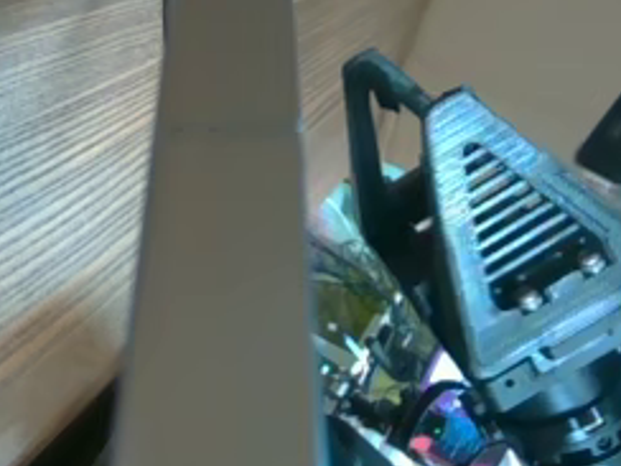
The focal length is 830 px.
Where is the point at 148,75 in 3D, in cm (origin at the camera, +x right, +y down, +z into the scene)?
(-7.1, -6.9, 35.4)

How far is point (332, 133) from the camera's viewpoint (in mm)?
729

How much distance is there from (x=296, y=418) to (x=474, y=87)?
2.860 ft

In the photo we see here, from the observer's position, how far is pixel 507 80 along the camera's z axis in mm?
886

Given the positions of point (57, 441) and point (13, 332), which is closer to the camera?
point (13, 332)

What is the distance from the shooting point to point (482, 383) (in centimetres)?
26.0

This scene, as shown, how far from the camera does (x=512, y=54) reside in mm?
872

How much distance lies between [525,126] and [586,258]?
2.222 feet

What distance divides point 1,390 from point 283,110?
32.3 cm

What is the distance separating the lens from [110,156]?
35.8cm

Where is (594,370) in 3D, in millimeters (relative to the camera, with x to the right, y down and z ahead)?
(95, 46, 299)

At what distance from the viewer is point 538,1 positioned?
84.0 cm

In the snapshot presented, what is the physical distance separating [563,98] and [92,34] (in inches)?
26.49

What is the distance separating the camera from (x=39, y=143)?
29.8 cm

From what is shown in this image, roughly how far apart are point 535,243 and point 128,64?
0.18 m

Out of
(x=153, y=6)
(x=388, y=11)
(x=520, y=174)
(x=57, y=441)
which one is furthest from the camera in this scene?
(x=388, y=11)

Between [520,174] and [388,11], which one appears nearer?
[520,174]

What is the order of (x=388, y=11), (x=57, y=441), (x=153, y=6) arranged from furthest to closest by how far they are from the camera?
(x=388, y=11) → (x=57, y=441) → (x=153, y=6)

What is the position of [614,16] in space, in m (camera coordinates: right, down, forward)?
(0.293, -0.211, 0.818)

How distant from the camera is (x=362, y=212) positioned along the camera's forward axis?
346 mm

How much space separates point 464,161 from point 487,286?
36mm

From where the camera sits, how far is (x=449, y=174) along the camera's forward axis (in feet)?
0.79
